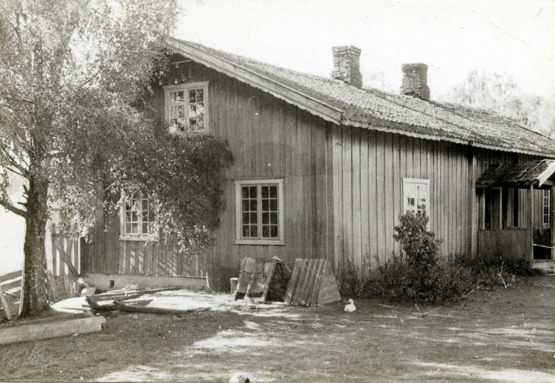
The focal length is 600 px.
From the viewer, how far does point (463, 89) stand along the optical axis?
46.7 metres

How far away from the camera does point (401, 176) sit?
1412 centimetres

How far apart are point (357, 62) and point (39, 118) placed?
11902 millimetres

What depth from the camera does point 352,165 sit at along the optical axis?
12688mm

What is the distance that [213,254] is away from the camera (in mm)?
13734

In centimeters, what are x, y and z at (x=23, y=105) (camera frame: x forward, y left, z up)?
(917, 385, 131)

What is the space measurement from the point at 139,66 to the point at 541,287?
32.7 feet

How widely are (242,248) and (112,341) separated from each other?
4831mm

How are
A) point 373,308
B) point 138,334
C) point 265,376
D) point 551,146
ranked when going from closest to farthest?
point 265,376
point 138,334
point 373,308
point 551,146

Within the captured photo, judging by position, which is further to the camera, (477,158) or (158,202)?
(477,158)

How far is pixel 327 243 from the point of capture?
40.1 feet

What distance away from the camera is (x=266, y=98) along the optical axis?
13.0 m

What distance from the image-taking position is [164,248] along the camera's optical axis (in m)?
14.5

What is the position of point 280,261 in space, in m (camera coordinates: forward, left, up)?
(12.18, -0.05, -1.41)

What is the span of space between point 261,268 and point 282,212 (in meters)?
1.28

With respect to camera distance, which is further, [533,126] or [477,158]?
[533,126]

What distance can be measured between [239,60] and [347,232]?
16.5 feet

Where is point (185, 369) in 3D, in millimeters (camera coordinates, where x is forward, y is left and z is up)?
(7172, 1090, -2117)

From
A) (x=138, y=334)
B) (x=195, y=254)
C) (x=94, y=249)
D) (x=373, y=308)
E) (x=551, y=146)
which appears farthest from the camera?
(x=551, y=146)

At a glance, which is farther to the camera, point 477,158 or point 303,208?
point 477,158

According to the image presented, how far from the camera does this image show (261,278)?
40.3ft

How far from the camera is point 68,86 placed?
957 cm

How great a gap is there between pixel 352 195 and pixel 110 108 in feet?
17.4
